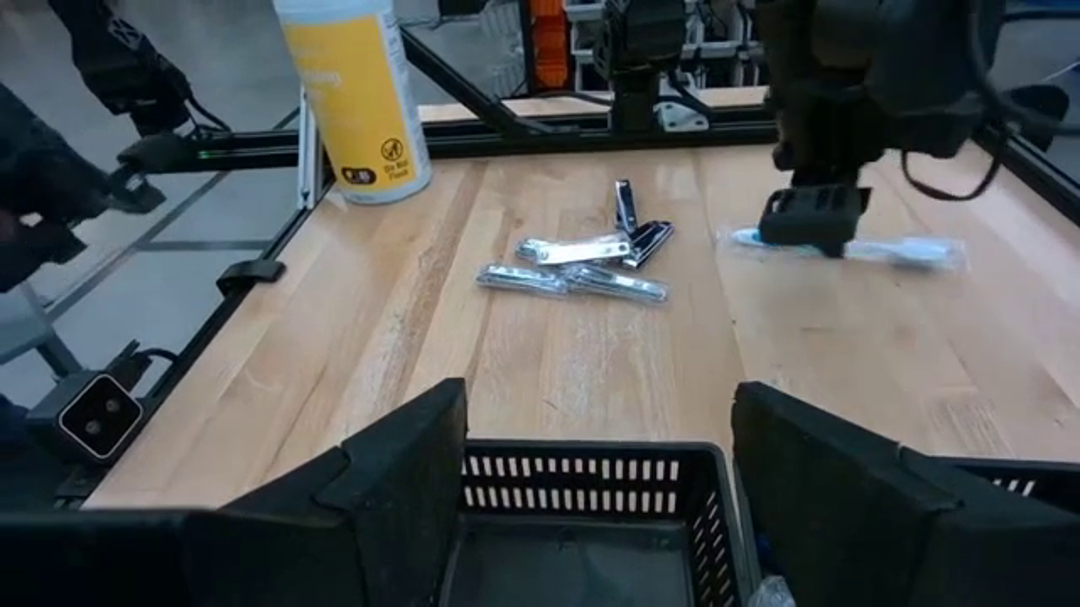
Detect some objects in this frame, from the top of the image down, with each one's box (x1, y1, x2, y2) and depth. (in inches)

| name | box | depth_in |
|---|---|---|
| yellow white canister | [275, 0, 432, 204] | 19.3 |
| silver nail clipper | [614, 179, 640, 234] | 19.6 |
| silver nail clipper | [621, 221, 673, 270] | 18.5 |
| silver nail clipper | [516, 233, 631, 266] | 18.1 |
| silver nail clipper | [564, 263, 668, 304] | 17.3 |
| silver nail clipper | [476, 265, 569, 295] | 17.5 |
| black camera | [27, 371, 145, 465] | 13.2 |
| black plastic basket | [440, 440, 756, 607] | 11.6 |
| black plastic basket | [940, 459, 1080, 514] | 9.4 |

